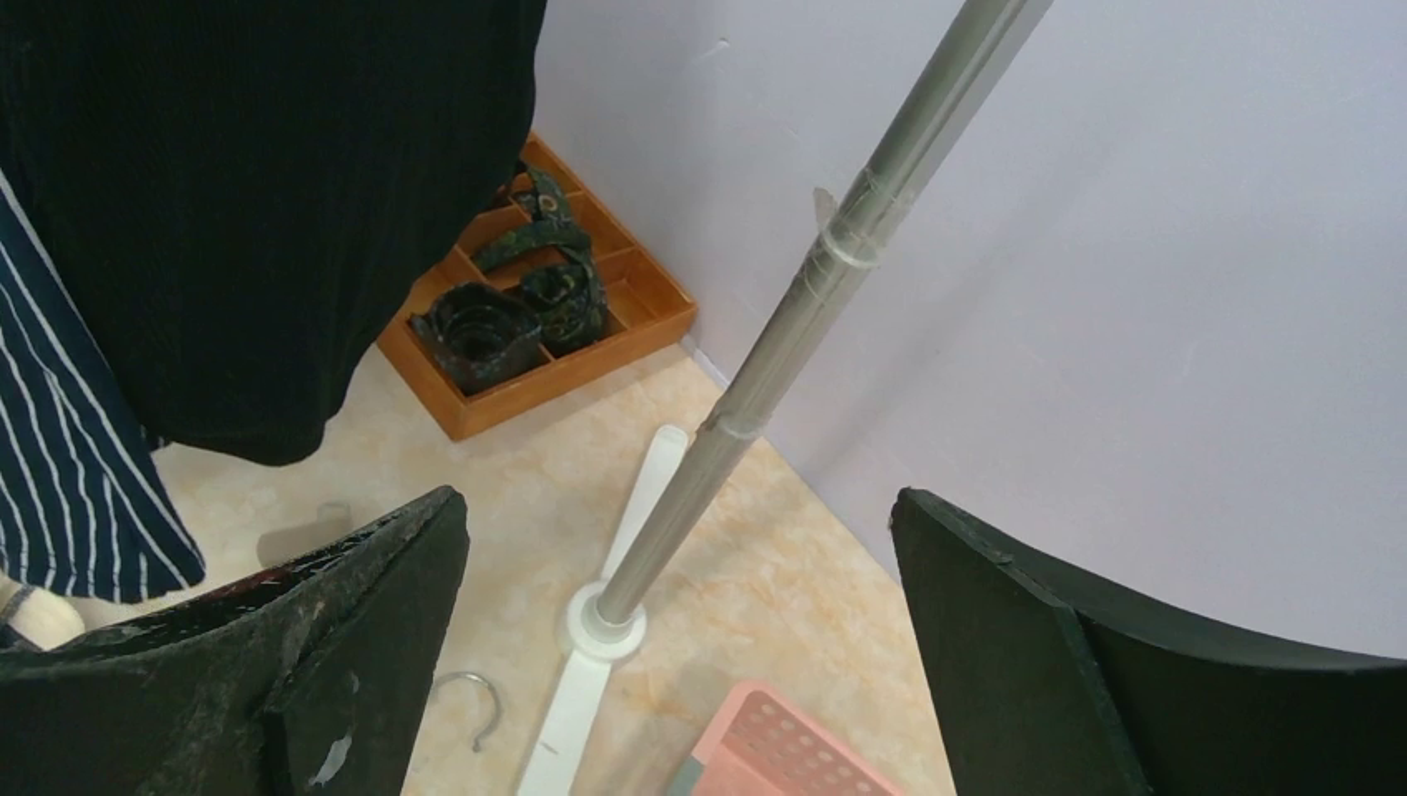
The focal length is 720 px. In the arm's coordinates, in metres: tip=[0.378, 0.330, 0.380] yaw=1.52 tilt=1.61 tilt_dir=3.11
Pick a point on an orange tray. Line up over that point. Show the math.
Orange tray: at (498, 398)
Where the gripper would land: below the image
Offset right in the image ≈ -0.024 m
Offset up in the image ≈ 0.286 m
Image right, in the arm's axes = (cos(yaw), sin(yaw)) = (cos(1.52), sin(1.52)) = (0.051, 0.999)
Image up, in the arm's axes = (-sin(yaw), cos(yaw)) = (-0.999, 0.051)
Move = offset right × image right + offset up × image up = -0.024 × (0.051, 0.999) + 0.286 × (-0.999, 0.051) = (-0.287, -0.009) m
New position = tip + move = (0.378, 0.330) + (-0.287, -0.009) = (0.091, 0.321) m
Length of the move = √((-0.287)² + (-0.009)²) = 0.287 m
Already lined up (within 0.02 m)? 0.287 ≥ 0.02, so no
